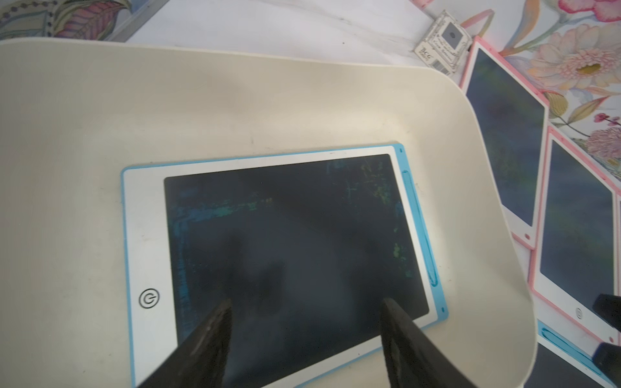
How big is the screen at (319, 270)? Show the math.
Physical size ~ 22.6 cm
Edges: (173, 286), (415, 260)
Size in the image = sqrt((415 - 173)**2 + (286 - 260)**2) = 243 px
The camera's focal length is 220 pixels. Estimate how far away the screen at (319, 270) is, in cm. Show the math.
Depth = focal length * physical size / size in the image = 220 * 22.6 / 243 = 20.5 cm
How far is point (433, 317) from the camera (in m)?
0.230
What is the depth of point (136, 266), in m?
0.157
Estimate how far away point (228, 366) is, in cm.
16.6
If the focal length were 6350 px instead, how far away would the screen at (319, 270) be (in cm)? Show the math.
Depth = focal length * physical size / size in the image = 6350 * 22.6 / 243 = 590.6 cm
